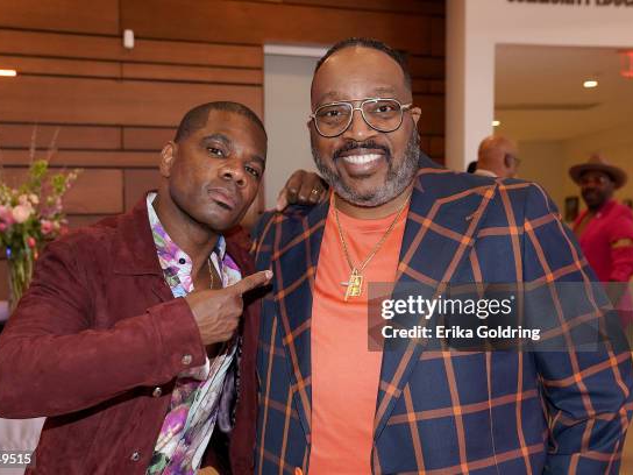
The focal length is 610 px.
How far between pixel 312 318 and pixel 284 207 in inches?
16.5

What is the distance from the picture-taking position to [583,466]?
127 centimetres

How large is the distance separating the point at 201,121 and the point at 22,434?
6.45ft

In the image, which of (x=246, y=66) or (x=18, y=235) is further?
(x=246, y=66)

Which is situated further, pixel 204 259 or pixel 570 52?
pixel 570 52

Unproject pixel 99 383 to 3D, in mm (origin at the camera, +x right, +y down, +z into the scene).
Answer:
(-375, 252, 1039)

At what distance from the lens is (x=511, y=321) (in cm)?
133

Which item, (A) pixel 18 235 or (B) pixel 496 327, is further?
(A) pixel 18 235

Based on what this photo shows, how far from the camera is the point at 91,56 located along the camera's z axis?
183 inches

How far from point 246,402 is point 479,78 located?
4032mm

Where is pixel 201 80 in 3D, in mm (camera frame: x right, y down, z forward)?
(-932, -1272, 4911)

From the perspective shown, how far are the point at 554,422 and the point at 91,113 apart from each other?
4.26 meters

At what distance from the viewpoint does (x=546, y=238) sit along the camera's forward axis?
1.30 meters

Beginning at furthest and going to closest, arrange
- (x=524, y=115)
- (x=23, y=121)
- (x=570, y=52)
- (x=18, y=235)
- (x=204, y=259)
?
(x=524, y=115), (x=570, y=52), (x=23, y=121), (x=18, y=235), (x=204, y=259)

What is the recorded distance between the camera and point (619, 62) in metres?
6.12

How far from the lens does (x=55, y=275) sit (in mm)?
1220

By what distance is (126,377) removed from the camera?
1.05 meters

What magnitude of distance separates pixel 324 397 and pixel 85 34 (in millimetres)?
4204

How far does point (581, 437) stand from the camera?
1282 millimetres

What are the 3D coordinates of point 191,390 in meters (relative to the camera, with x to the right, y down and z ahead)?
(-0.29, 0.36, 1.41)

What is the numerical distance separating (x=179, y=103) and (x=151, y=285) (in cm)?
377

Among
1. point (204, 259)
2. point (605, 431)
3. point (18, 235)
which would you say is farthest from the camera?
point (18, 235)

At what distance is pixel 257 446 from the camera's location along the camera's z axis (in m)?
1.52
